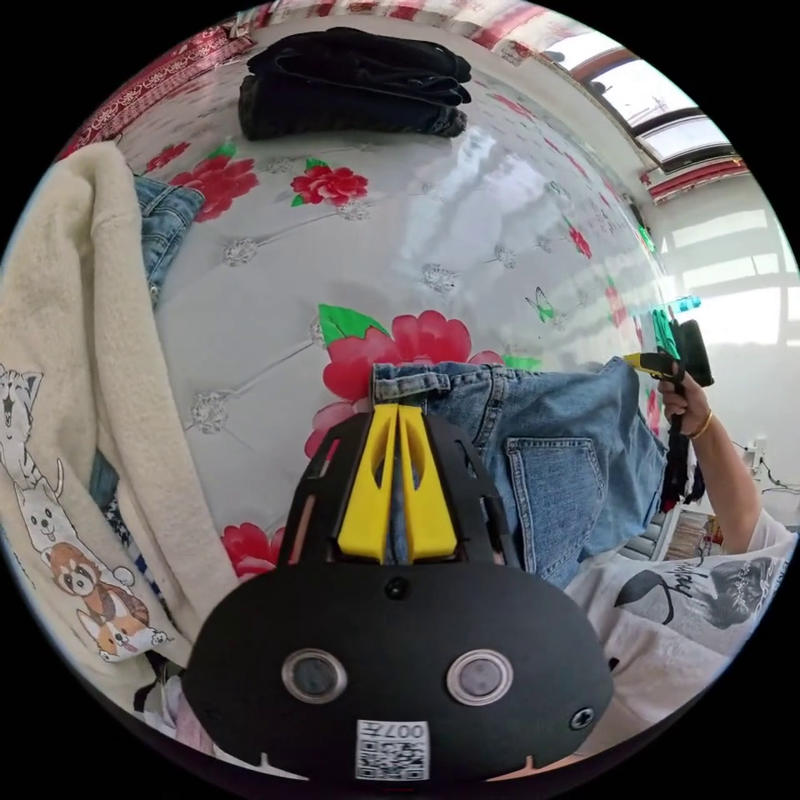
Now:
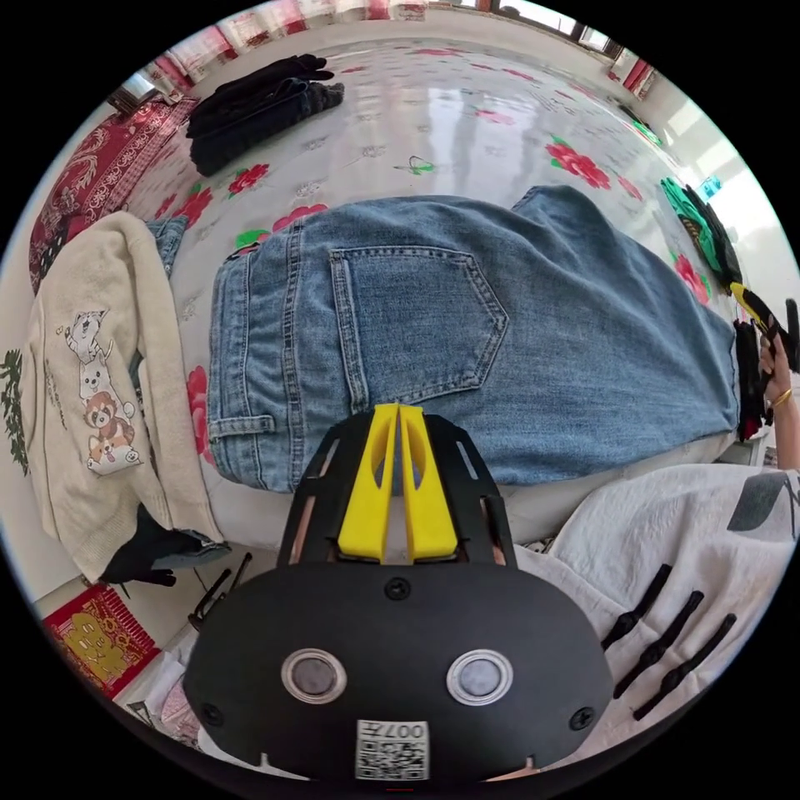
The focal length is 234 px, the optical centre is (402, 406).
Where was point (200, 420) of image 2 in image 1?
hidden
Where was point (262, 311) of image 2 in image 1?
hidden
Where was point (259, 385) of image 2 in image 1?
hidden
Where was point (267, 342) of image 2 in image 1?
hidden
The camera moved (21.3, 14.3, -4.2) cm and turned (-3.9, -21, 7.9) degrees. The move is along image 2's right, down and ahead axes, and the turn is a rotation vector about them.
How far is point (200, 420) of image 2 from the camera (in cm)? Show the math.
Same point in image 1: hidden, so can't triangulate
Depth by eye ≈ 23.2 cm
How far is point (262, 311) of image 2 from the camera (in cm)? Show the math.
Same point in image 1: hidden, so can't triangulate
Depth by eye ≈ 17.4 cm
